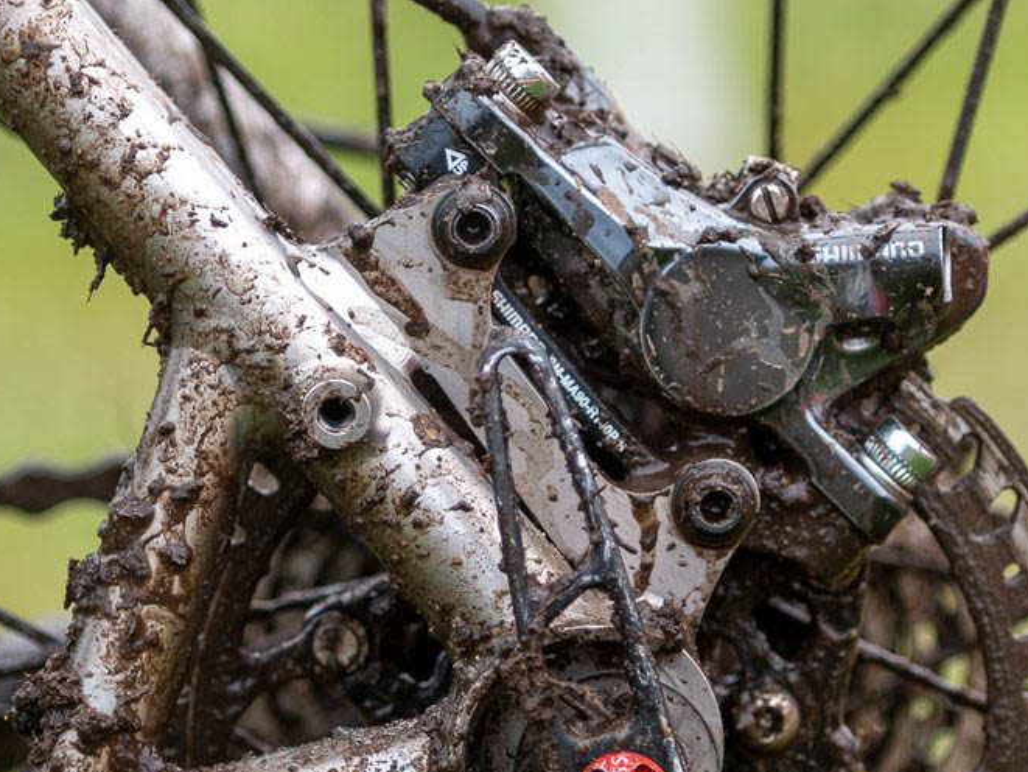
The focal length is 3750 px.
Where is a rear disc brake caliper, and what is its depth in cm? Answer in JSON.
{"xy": [716, 273], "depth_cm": 51.7}
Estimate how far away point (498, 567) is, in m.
0.509
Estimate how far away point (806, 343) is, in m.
0.519
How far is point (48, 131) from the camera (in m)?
0.509
